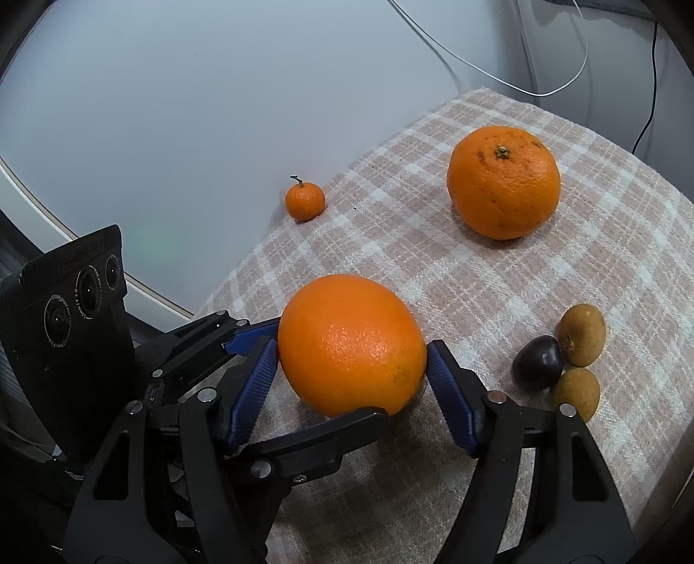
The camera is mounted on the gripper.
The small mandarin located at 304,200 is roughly thirty-nine millimetres across.
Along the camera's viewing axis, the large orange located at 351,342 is ninety-three millimetres out.
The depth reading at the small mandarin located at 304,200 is two hundred twenty-seven millimetres.
